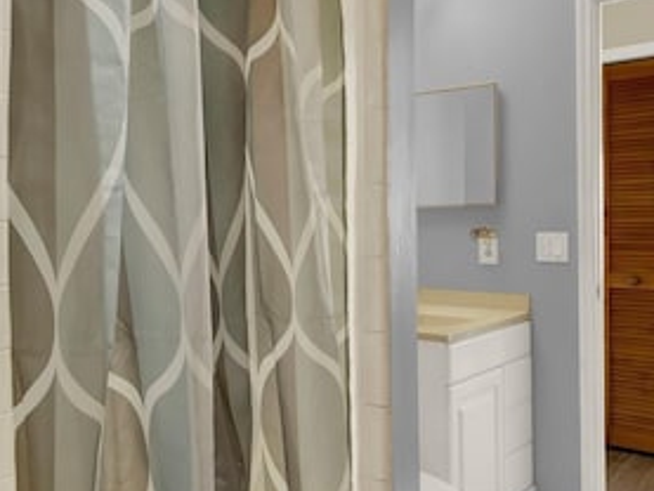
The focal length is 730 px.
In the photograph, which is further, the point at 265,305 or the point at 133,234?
the point at 265,305

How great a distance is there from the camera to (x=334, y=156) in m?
1.31

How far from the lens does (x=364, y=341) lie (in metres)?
1.39

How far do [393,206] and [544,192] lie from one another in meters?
1.85

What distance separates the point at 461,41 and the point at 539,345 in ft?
4.33

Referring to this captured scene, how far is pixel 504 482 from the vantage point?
2922 mm

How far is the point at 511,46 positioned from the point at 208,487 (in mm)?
2610

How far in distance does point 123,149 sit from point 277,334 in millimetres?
443

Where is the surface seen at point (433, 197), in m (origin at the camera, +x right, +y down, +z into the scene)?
(0.44, -0.21, 3.29)

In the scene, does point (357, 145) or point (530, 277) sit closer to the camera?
point (357, 145)

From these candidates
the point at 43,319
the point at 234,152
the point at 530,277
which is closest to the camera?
the point at 43,319

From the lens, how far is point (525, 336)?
3.08m

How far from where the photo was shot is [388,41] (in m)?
1.37

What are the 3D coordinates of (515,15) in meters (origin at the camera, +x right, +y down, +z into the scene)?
(0.75, -0.95, 3.13)

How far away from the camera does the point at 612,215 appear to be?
411cm

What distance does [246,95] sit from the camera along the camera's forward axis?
111 cm

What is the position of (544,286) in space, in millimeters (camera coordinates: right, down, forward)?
(836, 161, 3087)

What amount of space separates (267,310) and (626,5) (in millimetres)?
3426

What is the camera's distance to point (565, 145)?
3.03 meters

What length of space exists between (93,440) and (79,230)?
0.25 meters

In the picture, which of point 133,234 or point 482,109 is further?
point 482,109

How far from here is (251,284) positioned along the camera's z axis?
1.14 meters

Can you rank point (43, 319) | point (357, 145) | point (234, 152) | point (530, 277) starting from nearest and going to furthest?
point (43, 319)
point (234, 152)
point (357, 145)
point (530, 277)
